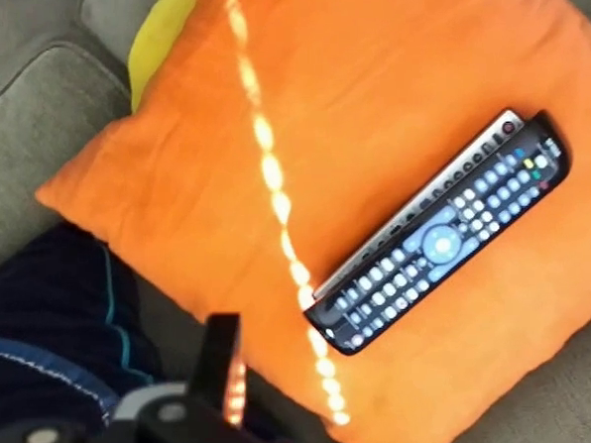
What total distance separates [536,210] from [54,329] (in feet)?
1.29

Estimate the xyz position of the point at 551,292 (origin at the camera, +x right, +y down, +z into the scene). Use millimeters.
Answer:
(192, 54, 541)

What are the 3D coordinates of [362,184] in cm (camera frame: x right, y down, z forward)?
(4.7, -2.6, 51.3)

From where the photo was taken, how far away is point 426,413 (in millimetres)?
568

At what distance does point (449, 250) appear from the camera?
50.0 centimetres

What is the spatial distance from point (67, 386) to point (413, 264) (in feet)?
0.91

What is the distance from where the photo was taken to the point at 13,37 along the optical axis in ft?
3.77

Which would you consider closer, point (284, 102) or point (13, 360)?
point (284, 102)

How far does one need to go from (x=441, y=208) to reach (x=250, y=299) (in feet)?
0.52

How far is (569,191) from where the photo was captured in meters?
0.52

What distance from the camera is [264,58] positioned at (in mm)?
500

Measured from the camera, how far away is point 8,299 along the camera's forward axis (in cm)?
64.3

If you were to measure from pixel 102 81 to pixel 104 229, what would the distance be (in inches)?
7.39

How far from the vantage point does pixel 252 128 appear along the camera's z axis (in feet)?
1.68

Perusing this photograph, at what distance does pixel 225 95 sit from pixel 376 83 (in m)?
0.10

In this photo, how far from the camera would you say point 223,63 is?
510 millimetres

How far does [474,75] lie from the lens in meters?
0.50

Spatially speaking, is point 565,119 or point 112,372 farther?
point 112,372

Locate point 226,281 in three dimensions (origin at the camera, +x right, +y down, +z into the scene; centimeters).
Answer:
(-5.2, 4.6, 55.0)

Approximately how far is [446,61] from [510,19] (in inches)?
2.16
